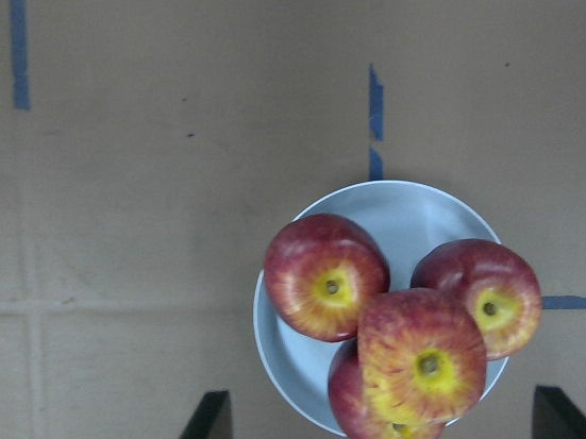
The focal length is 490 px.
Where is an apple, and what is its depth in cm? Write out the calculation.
Position in the image: (475, 270)
Endpoints: (439, 245), (532, 334)
Size in the image = sqrt((532 - 439)^2 + (334 - 245)^2) = 129 px
Real size ≈ 7.6 cm
Depth = focal length * real size / size in the image = 490 * 7.6 / 129 = 28.9 cm
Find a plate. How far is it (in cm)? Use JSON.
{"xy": [409, 217], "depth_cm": 34.3}
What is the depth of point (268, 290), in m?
0.285
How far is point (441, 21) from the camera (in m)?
0.341
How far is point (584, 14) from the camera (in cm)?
34.9
